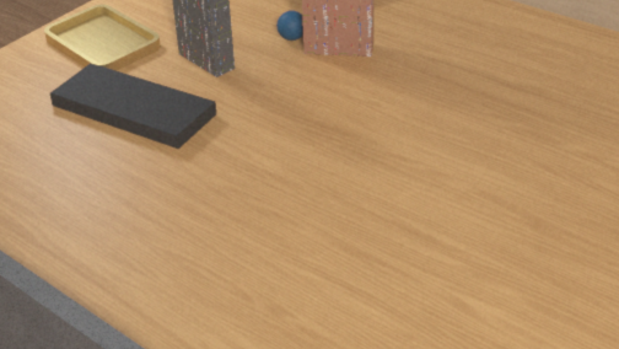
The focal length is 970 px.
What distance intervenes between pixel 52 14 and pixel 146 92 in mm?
1646

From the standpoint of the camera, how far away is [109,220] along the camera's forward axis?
3.716 feet

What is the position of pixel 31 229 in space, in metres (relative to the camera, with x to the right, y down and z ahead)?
(-0.326, 0.064, 1.124)

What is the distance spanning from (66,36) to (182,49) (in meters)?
0.201

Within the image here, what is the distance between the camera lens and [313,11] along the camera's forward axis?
1367 millimetres

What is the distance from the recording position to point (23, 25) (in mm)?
2769

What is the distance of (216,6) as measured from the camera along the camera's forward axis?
1.307 m

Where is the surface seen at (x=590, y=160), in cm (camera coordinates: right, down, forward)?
(33.6, -1.8, 119.9)

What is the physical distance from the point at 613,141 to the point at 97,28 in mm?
770

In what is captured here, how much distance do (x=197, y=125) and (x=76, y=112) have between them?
0.581ft

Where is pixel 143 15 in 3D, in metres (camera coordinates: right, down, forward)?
(-0.264, -0.252, 1.522)

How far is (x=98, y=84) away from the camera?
132.5 cm

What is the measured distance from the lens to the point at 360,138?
4.091 ft

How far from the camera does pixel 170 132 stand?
48.44 inches

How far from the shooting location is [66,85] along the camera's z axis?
132.5 centimetres

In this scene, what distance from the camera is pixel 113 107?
50.33 inches

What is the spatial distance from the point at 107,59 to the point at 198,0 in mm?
190
